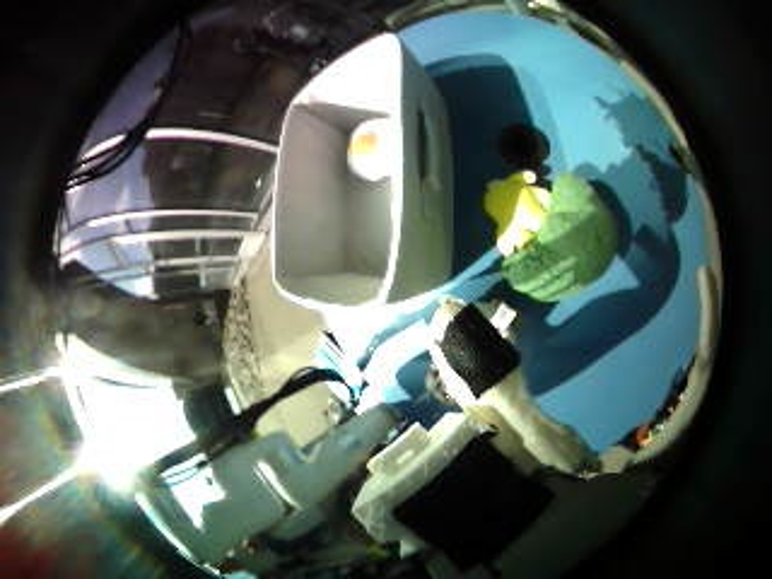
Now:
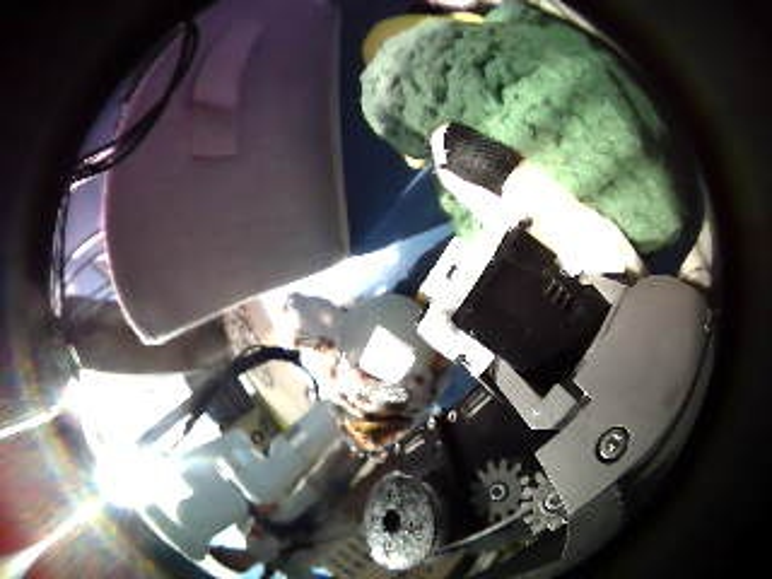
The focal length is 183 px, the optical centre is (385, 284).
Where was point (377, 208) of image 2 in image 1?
[471, 258]
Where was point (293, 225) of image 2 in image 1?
[440, 261]
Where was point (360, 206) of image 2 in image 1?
[460, 255]
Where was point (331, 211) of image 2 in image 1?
[448, 256]
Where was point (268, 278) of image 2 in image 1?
[428, 286]
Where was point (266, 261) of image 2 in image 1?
[431, 277]
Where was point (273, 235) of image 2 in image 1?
[435, 264]
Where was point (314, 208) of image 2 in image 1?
[445, 254]
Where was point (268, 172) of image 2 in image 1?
[438, 232]
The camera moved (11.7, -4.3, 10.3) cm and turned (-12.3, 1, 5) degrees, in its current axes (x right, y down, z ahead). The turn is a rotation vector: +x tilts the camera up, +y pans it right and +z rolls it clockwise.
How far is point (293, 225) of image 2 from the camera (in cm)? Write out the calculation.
Match in image 1: (440, 261)
Lens distortion: too large to triangulate
Depth by eye ≈ 10.6 cm
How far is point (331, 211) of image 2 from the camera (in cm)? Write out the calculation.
Match in image 1: (448, 256)
Lens distortion: small
Without the rotation = (448, 256) rotated by (12.3, -1, -5) degrees = (444, 208)
Disparity in x = 444 - 331 = 113 px
Pixels from centre = 444 - 385 = 59 px
Depth = (focal length * move right - pixels from centre * move ahead) / disparity = (183 * 11.7 - 59 * 10.3) / 113 = (2141.1 - 607.7) / 113 = 1533.4 / 113 = 13.6 cm
